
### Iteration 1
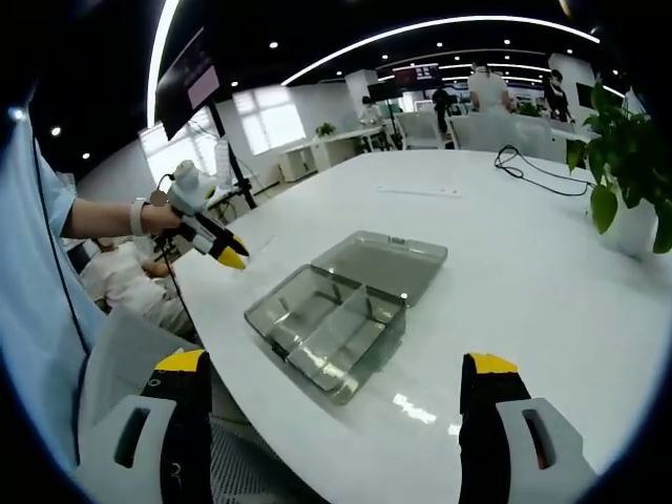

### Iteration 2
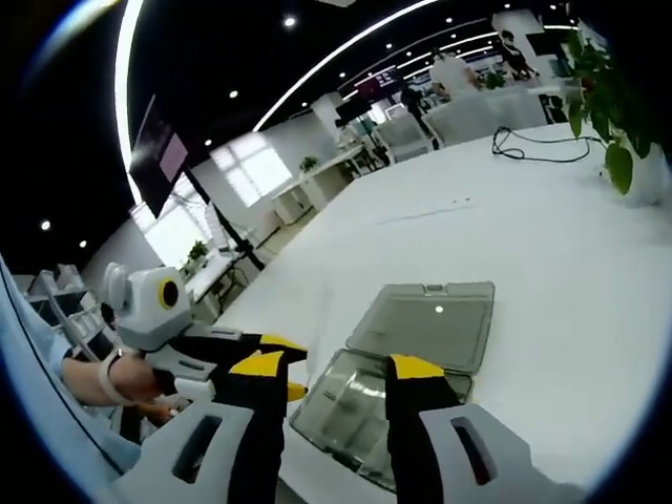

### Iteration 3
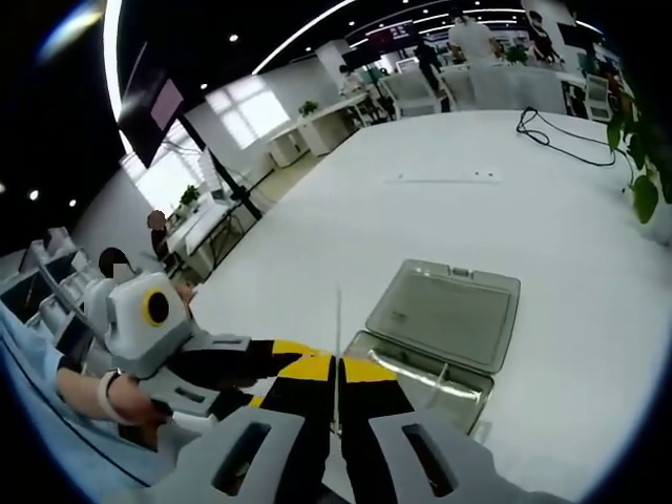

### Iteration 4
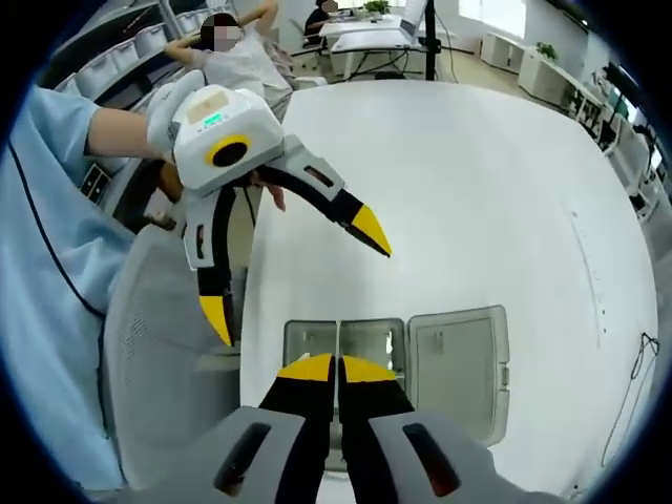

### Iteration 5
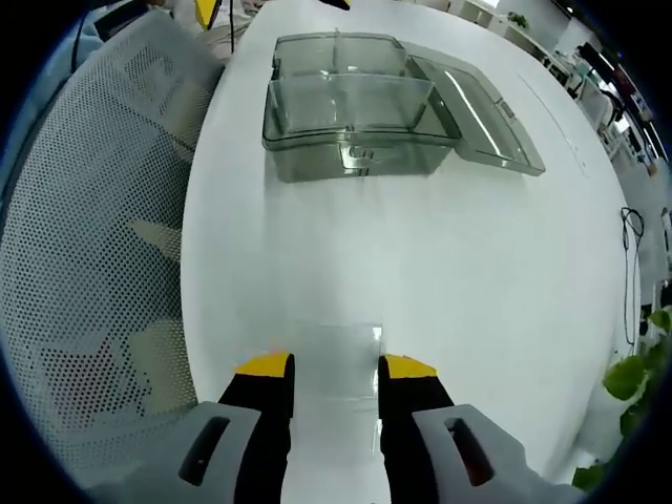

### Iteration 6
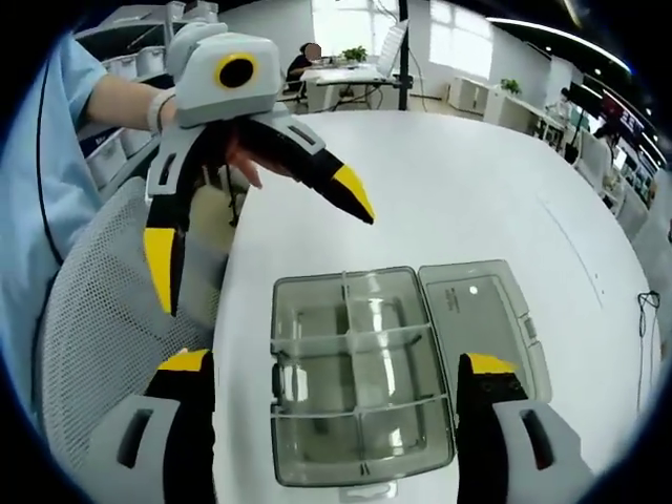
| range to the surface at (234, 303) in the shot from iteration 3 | 489 millimetres. |
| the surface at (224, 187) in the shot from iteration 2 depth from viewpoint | 4360 millimetres. |
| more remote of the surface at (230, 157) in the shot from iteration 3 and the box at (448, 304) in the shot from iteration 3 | The surface at (230, 157) in the shot from iteration 3. |
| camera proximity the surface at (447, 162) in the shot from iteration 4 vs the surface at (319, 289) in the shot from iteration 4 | The surface at (319, 289) in the shot from iteration 4. |
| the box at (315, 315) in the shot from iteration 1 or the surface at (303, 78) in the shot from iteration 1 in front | The box at (315, 315) in the shot from iteration 1. |
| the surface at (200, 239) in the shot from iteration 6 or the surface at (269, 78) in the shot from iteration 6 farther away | The surface at (200, 239) in the shot from iteration 6. |
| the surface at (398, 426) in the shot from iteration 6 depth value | 135 millimetres. |
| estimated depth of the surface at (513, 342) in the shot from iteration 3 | 177 millimetres. |
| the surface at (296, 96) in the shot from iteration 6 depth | 2854 millimetres. |
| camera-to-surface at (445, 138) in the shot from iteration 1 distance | 1660 millimetres. |
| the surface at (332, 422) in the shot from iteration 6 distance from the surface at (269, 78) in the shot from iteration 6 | 260 millimetres. |
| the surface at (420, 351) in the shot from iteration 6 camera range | 159 millimetres. |
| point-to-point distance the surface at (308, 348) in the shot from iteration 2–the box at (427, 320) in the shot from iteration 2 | 205 millimetres. |
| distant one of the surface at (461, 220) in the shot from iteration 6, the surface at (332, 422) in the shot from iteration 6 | The surface at (461, 220) in the shot from iteration 6. |
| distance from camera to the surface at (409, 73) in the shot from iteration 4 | 1577 millimetres. |
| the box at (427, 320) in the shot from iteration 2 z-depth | 240 millimetres. |
